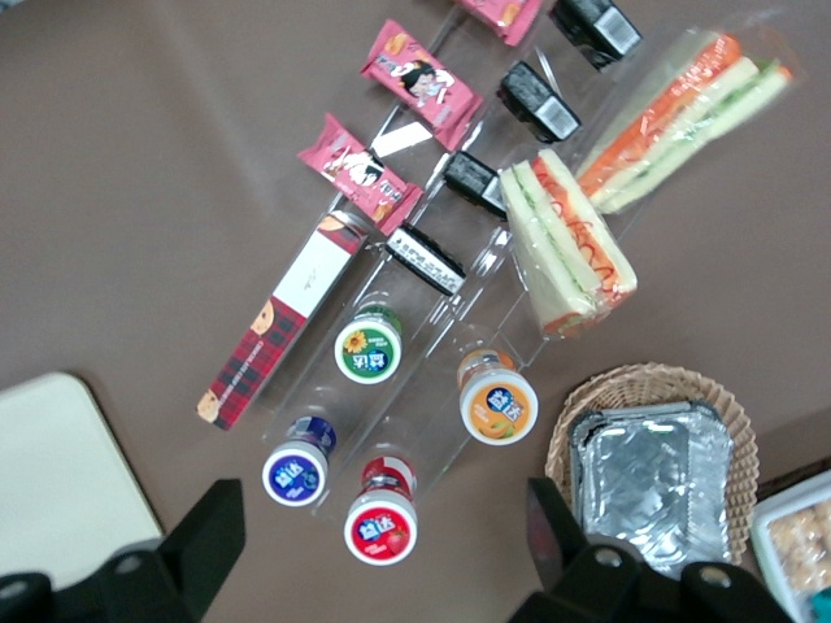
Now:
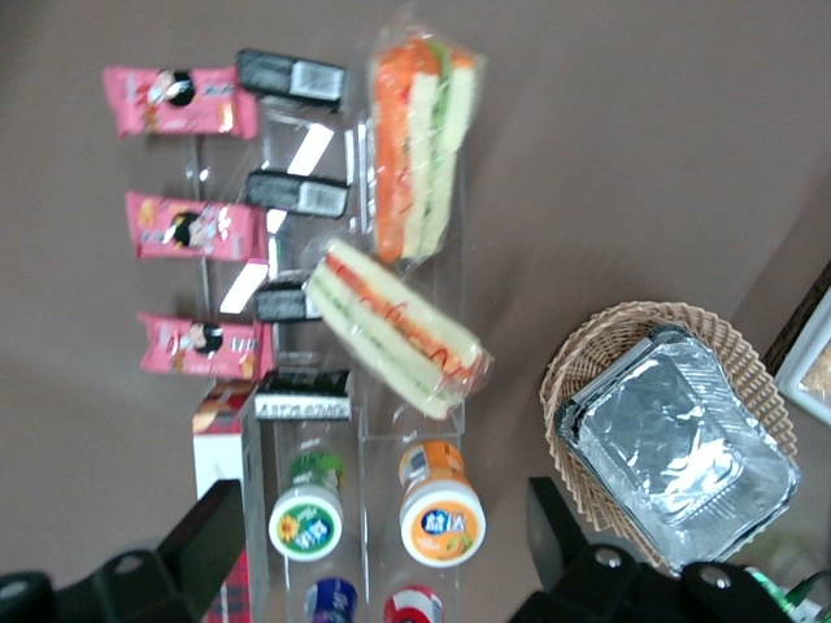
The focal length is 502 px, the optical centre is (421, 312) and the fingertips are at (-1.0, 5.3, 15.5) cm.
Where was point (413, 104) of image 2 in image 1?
[721, 80]
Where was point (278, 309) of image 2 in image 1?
[465, 175]
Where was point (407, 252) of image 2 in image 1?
[595, 197]
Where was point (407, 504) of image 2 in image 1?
[484, 373]
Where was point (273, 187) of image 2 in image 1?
[529, 84]
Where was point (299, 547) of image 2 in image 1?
[352, 363]
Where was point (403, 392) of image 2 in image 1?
[557, 281]
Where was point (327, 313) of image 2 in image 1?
[513, 198]
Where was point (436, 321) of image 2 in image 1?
[613, 247]
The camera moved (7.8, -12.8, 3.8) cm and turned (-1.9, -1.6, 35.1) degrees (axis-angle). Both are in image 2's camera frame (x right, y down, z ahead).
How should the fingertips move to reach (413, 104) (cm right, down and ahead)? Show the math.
Same point in image 1: (721, 80)
Lens distortion: small
With the camera's turn undone = (721, 80) rotated by (1.9, 1.6, -35.1) degrees = (545, -83)
Disparity in y = -83 − 104 = -187 px
Pixels from centre = -83 − 312 = -395 px
Depth = (focal length × move down − pixels from centre × move ahead) ÷ disparity = (502 × (-12.8) − (-395) × 3.8) ÷ (-187) = (-6425.6 − (-1501)) ÷ (-187) = -4924.6 ÷ (-187) = 26.3 cm
Right of the camera = (x − centre x) × depth ÷ focal length = (413 − 421) × 26.3 ÷ 502 = -0.4 cm
Down from the camera = (y − centre y) × depth ÷ focal length = (104 − 312) × 26.3 ÷ 502 = -10.9 cm
Offset = (right, down, depth) − fingertips = (-0.4, -10.9, 26.3) − (-1.0, 5.3, 15.5) = (0.6, -16.2, 10.8) cm
Is that point where the fingertips would close? no
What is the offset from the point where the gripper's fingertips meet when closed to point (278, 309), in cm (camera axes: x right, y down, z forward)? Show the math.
Same point in image 1: (465, 175)
Lens distortion: small
With the camera's turn undone = (465, 175) rotated by (1.9, 1.6, -35.1) degrees = (386, 153)
Disparity in y = 153 − 309 = -156 px
Pixels from centre = 153 − 312 = -159 px
Depth = (focal length × move down − pixels from centre × move ahead) ÷ disparity = (502 × (-12.8) − (-159) × 3.8) ÷ (-156) = (-6425.6 − (-604.2)) ÷ (-156) = -5821.4 ÷ (-156) = 37.3 cm
Right of the camera = (x − centre x) × depth ÷ focal length = (278 − 421) × 37.3 ÷ 502 = -10.6 cm
Down from the camera = (y − centre y) × depth ÷ focal length = (309 − 312) × 37.3 ÷ 502 = -0.2 cm
Offset = (right, down, depth) − fingertips = (-10.6, -0.2, 37.3) − (-1.0, 5.3, 15.5) = (-9.6, -5.5, 21.8) cm
Is that point where the fingertips would close? no
